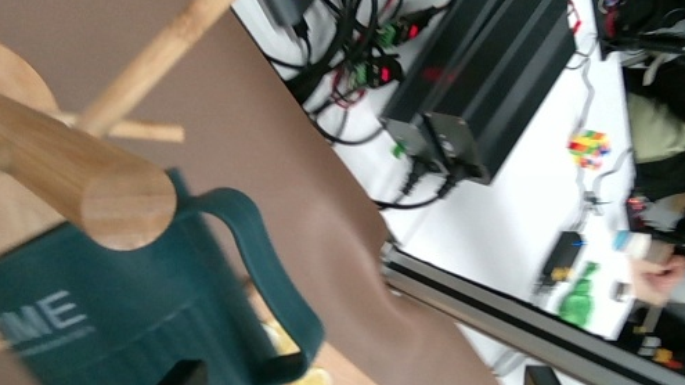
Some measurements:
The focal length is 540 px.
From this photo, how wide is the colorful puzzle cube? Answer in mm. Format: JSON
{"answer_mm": 79}

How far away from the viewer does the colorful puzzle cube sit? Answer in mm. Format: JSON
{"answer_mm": 1074}

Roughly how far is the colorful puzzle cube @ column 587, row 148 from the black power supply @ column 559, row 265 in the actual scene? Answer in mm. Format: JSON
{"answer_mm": 253}

